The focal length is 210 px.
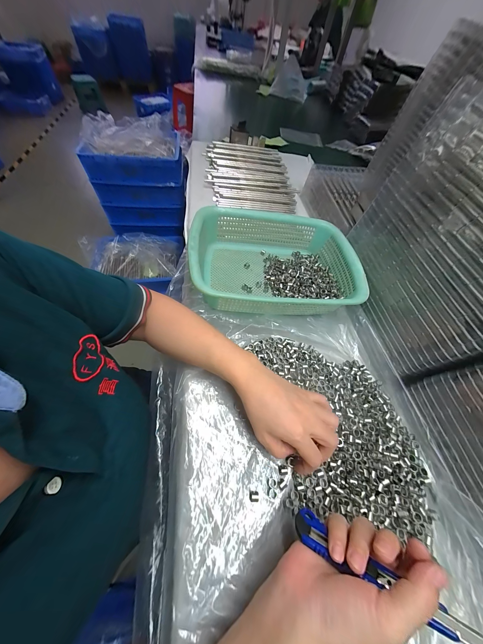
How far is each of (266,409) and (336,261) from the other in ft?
1.10

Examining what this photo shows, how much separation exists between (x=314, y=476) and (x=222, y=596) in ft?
0.47

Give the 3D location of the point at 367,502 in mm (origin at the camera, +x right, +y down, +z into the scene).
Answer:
(151, 216, 250)

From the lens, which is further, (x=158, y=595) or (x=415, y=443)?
(x=415, y=443)

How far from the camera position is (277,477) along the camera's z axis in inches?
10.12

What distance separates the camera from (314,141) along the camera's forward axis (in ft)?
2.80

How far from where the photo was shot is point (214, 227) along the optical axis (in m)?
0.42

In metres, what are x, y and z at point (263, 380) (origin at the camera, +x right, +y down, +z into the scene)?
(0.026, 0.070, 0.248)

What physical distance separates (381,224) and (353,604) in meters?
0.43

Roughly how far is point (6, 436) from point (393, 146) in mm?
809

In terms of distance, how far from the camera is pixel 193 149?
0.69 metres

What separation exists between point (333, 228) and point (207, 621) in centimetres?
57.0

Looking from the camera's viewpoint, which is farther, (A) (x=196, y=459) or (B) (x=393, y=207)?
(B) (x=393, y=207)

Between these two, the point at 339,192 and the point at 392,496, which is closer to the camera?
the point at 392,496

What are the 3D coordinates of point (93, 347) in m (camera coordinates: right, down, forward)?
(-0.154, 0.027, 0.218)

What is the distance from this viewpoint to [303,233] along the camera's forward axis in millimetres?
450

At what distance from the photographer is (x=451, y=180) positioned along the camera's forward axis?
243 millimetres

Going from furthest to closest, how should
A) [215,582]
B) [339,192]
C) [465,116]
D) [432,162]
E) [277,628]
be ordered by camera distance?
[339,192] > [432,162] > [465,116] > [215,582] > [277,628]

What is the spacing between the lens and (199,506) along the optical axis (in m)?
0.23

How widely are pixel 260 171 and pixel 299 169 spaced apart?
279 mm

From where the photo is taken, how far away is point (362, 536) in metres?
0.18

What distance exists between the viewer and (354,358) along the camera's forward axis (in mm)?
356

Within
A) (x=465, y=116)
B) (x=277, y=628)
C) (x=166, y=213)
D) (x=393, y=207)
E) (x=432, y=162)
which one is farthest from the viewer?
(x=166, y=213)
